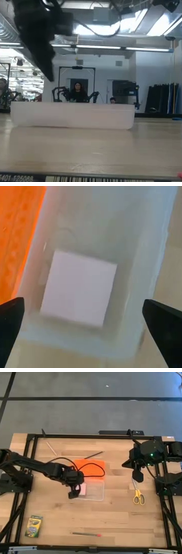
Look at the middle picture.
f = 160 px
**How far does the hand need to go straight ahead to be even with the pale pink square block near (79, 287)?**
Around 8.7 cm to go.

